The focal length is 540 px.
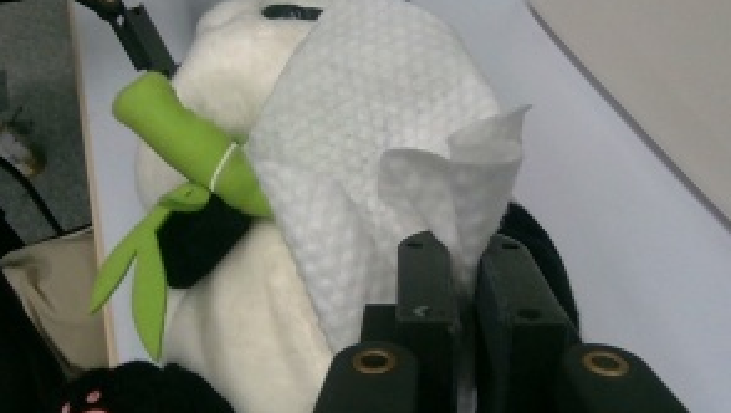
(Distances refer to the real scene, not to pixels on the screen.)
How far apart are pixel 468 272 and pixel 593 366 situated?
0.040 metres

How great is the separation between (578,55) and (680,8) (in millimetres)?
89

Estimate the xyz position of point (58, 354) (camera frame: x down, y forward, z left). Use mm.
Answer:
(101, 374, 207)

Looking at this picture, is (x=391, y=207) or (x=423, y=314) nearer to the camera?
(x=423, y=314)

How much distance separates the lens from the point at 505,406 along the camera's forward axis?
0.238 feet

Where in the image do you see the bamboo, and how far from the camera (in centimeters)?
(187, 140), 16.7 centimeters

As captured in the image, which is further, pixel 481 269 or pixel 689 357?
pixel 689 357

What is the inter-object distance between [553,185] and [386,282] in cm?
19.6

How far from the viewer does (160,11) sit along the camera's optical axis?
0.398 m

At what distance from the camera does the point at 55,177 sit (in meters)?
1.212

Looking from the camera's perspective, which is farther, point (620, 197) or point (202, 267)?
point (620, 197)

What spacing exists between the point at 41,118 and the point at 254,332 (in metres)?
1.383

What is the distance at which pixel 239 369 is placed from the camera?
0.490ft

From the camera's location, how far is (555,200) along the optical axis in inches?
10.97

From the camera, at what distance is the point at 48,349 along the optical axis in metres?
0.369

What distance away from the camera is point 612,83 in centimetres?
29.4

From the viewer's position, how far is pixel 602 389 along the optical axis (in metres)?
0.060

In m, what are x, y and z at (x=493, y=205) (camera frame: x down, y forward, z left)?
(0.000, 0.102, -0.025)
